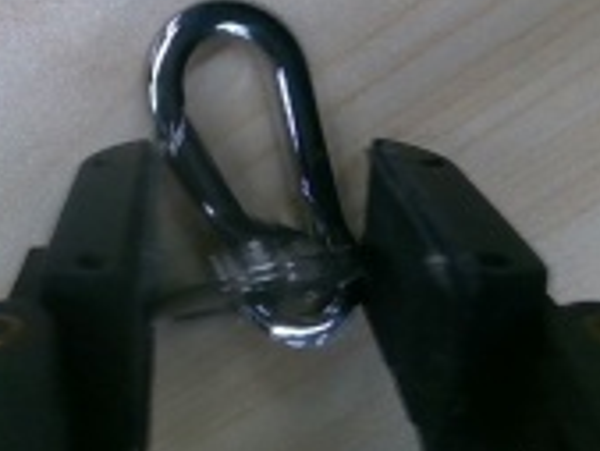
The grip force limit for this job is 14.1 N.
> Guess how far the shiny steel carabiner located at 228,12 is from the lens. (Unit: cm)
10.6 centimeters
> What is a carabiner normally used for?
It is used to clip things together, such as ropes, straps or keys.
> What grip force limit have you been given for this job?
The grip force limit is 14.1 N.
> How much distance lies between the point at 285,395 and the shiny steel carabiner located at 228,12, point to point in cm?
5.7 centimeters
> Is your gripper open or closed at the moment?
The gripper is open, with a clear gap between its two jaws.
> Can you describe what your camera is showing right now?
A shiny metal carabiner lies between two black gripper jaws, with a piece of clear or dark material around its lower part. Behind it is a pale surface with a wood-like grain, and the picture is somewhat blurry.
